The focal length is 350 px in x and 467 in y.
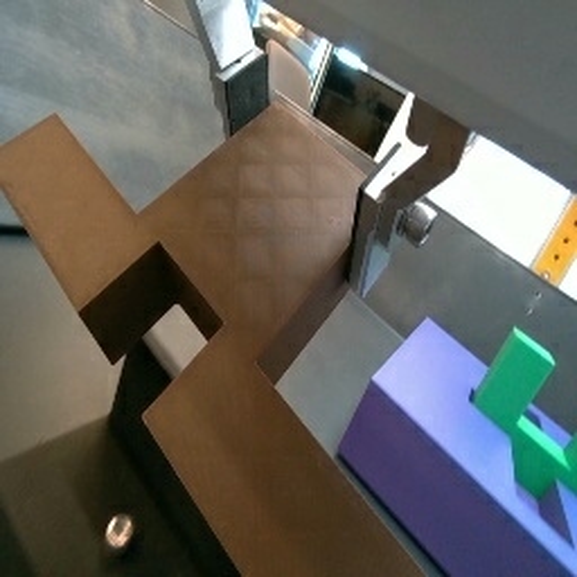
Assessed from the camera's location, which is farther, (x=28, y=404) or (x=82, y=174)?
(x=28, y=404)

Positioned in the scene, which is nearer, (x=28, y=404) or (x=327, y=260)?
(x=327, y=260)

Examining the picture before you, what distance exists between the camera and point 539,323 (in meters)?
0.444

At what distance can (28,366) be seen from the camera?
0.181 meters

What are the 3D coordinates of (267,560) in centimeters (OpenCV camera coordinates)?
(-0.3, 4.7, 8.1)

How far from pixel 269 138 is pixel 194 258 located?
2.08 inches

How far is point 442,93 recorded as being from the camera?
0.068 m

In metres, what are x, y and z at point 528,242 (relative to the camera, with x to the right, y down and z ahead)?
(0.366, -0.051, 0.517)

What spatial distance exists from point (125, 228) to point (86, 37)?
28.0cm

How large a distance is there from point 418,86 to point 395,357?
23.0cm

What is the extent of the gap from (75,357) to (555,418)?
0.517m

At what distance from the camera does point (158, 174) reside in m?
0.360

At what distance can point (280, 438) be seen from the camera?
0.093 meters

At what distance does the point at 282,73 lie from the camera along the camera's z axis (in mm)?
1486

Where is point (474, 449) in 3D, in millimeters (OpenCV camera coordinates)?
(128, 81, 232)

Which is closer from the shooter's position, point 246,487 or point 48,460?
point 246,487

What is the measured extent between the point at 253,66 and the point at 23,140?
92 millimetres

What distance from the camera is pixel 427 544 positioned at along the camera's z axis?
220 mm

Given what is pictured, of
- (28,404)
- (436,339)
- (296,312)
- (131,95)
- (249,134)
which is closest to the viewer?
(296,312)

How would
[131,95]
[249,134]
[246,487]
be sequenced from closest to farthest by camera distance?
[246,487] < [249,134] < [131,95]

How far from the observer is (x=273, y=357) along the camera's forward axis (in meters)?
0.114

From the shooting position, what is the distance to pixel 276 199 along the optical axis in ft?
0.431

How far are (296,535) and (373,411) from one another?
162 millimetres
